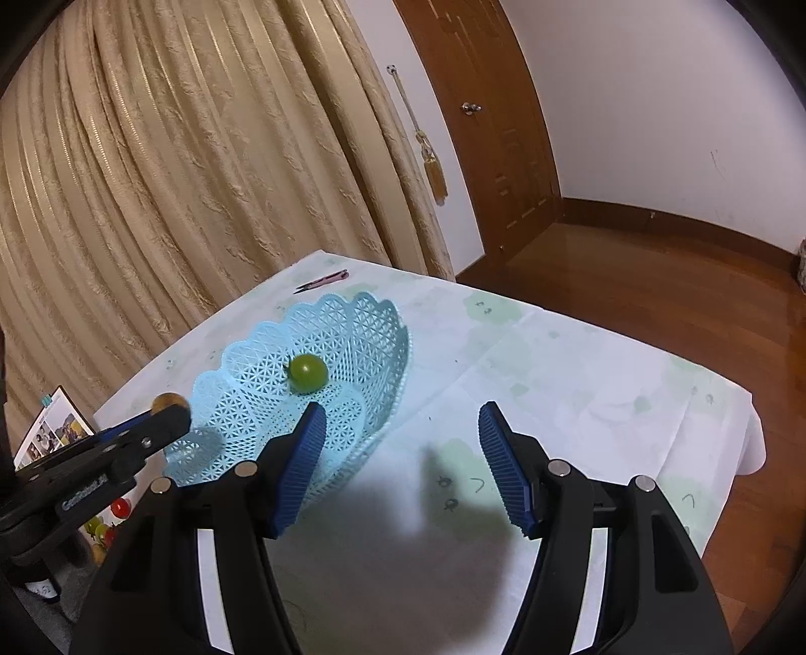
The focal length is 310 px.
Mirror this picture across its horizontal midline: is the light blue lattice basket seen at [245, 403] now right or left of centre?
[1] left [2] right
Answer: [1]
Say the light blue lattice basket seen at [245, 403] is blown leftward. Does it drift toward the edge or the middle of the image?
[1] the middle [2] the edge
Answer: [2]
